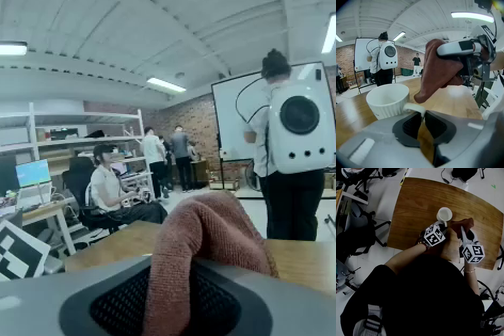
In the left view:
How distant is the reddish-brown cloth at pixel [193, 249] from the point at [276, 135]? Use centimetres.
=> 85.3
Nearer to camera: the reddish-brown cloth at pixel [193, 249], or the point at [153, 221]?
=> reddish-brown cloth at pixel [193, 249]
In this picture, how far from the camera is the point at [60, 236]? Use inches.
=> 65.3
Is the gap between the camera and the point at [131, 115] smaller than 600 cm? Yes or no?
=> yes
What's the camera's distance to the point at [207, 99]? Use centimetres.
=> 400.6
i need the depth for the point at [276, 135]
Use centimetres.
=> 72.1
